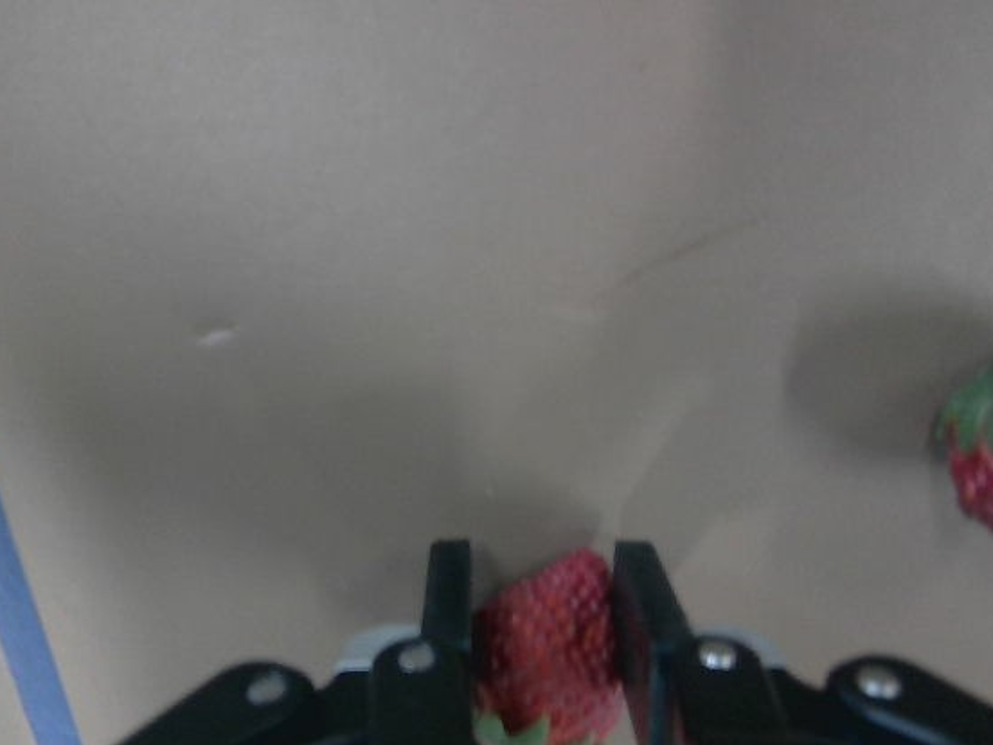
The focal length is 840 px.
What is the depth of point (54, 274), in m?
0.165
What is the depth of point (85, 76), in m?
0.150
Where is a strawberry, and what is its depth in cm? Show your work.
Pixel: (547, 686)
Edge pixels: (475, 671), (613, 656)
Apparent size = √((613 − 475)² + (671 − 656)²) = 139 px
Real size ≈ 1.9 cm
Depth = focal length × real size / apparent size = 840 × 1.9 / 139 = 11.5 cm
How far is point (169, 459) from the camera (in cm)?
18.1
